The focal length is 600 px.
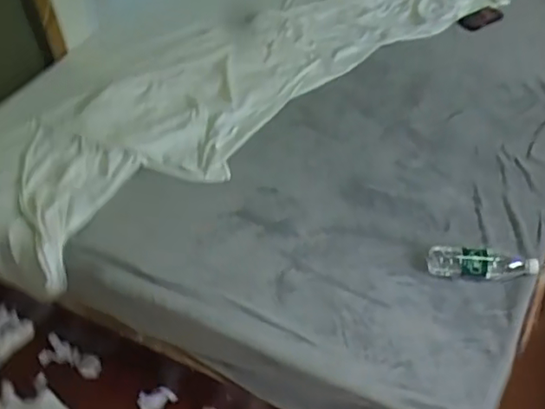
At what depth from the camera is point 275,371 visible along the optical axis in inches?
46.61

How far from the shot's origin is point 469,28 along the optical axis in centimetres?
209.3

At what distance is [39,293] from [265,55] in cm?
94.7

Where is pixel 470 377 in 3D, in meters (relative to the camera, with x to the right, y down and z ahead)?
(0.378, 0.330, 1.129)

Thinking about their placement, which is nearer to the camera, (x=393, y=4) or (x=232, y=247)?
(x=232, y=247)

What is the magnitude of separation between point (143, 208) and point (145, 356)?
0.456 m

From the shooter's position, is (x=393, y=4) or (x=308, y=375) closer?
(x=308, y=375)

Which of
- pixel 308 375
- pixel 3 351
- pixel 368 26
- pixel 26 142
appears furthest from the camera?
pixel 368 26

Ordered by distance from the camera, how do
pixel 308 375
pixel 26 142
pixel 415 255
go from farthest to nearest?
pixel 26 142, pixel 415 255, pixel 308 375

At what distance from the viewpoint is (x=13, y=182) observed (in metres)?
1.492

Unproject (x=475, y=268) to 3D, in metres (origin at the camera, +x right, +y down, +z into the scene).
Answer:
(0.440, 0.138, 1.284)

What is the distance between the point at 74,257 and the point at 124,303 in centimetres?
14.6

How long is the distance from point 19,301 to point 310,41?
116.9 centimetres

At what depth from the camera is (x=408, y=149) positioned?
1575 millimetres

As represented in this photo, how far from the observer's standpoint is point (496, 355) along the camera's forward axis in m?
1.153

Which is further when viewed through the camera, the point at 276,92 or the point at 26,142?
the point at 276,92

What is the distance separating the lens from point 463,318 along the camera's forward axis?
48.39 inches

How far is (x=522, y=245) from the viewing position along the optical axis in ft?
4.487

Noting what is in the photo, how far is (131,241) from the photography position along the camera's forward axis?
4.619ft

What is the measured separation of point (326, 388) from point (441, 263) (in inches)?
15.09

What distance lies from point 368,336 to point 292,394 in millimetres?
192

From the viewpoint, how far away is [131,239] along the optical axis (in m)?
1.409

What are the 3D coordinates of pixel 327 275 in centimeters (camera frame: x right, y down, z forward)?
(11.7, 15.2, 129.0)
